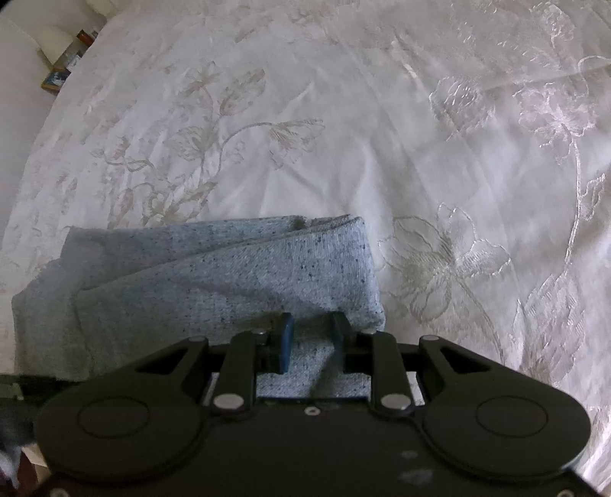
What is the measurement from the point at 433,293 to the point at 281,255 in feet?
0.292

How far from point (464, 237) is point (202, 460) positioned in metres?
0.169

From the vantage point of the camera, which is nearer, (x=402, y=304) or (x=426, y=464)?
(x=426, y=464)

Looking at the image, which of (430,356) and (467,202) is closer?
(430,356)

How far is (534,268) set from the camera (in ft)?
0.452

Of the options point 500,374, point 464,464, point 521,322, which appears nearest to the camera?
point 464,464

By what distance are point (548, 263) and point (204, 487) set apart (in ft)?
0.652

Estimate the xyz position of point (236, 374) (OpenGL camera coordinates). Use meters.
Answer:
(-0.020, -0.028, -0.068)

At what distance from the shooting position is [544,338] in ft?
0.413

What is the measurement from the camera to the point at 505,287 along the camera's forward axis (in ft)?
0.466

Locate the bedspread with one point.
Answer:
(420, 133)

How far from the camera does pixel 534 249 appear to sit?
0.140 meters

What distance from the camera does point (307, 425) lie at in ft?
0.171

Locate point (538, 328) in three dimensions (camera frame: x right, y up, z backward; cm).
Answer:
(13.6, -3.8, -12.9)

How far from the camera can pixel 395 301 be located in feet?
0.519

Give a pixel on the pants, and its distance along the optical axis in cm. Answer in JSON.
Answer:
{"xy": [228, 275], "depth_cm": 16.1}

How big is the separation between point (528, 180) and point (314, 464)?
0.206m

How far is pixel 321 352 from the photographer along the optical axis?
140 mm

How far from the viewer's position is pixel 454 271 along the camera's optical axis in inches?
6.00
